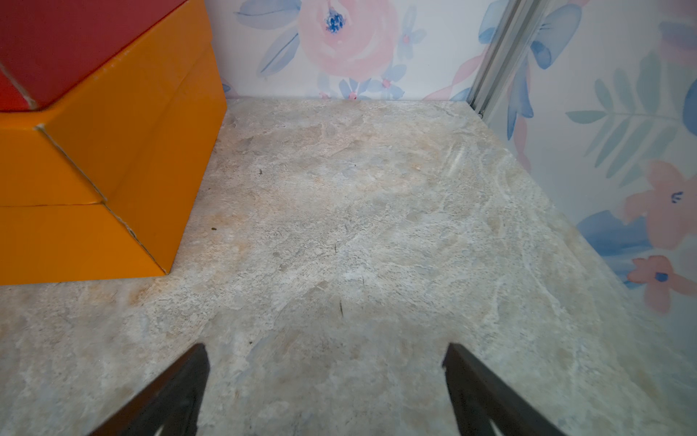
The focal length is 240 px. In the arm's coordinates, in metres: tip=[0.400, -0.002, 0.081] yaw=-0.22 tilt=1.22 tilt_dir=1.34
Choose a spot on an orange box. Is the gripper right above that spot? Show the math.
Orange box: pixel (105, 159)
Going straight down, the gripper lands at: (329, 393)
Error right in the image: about -0.122 m
Error up in the image: about 0.079 m
Image right, in the arm's axes = (cos(yaw), sin(yaw)) = (cos(-0.22), sin(-0.22)) = (0.976, -0.218)
Image up, in the arm's axes = (-sin(yaw), cos(yaw)) = (0.218, 0.976)
Move = error right * image right + error up * image up = -0.122 * (0.976, -0.218) + 0.079 * (0.218, 0.976) = (-0.102, 0.104) m
Target = tip + move = (0.400, -0.002) + (-0.102, 0.104) = (0.298, 0.102) m
Length of the move = sqrt((-0.102)^2 + 0.104^2) = 0.146 m
Lined up (within 0.02 m)? 0.146 >= 0.02, so no
